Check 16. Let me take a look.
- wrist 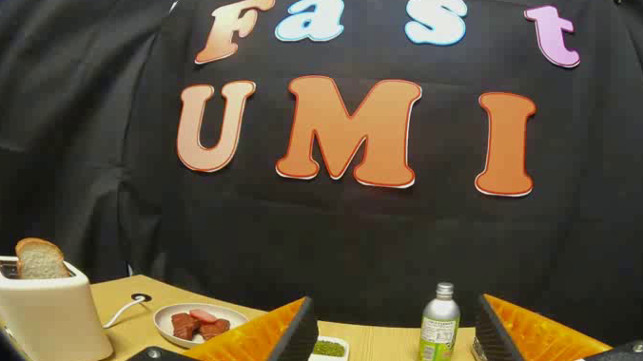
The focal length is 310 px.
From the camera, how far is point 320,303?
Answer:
801 millimetres
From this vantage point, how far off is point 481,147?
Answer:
717 millimetres
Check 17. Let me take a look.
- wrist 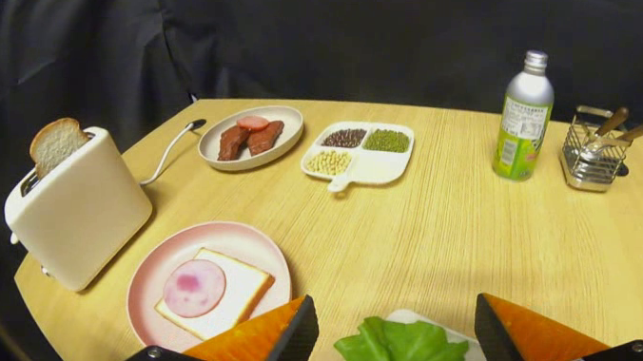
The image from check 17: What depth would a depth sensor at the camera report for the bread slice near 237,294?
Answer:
285 millimetres
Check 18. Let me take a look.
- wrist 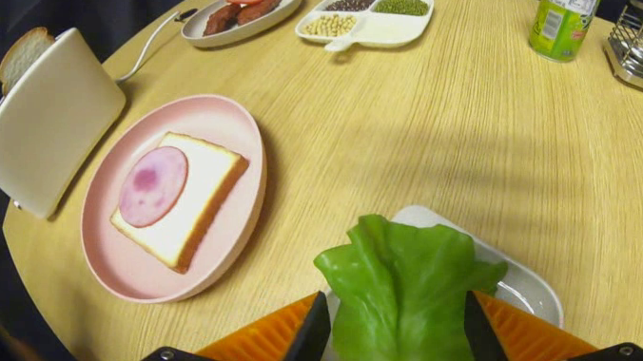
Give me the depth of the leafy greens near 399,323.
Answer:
122 millimetres
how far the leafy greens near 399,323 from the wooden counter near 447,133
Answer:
174 millimetres
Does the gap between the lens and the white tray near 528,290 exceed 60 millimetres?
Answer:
Yes
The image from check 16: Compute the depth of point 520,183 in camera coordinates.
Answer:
678 millimetres
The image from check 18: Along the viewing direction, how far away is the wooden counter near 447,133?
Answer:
232 millimetres
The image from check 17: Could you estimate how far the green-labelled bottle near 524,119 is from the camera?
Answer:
299 millimetres
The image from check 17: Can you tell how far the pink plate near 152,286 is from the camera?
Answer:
314 millimetres
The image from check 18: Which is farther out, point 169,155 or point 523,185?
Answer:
Point 169,155
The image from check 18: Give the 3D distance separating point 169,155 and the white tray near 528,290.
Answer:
293 millimetres
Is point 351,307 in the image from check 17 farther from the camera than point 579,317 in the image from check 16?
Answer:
No
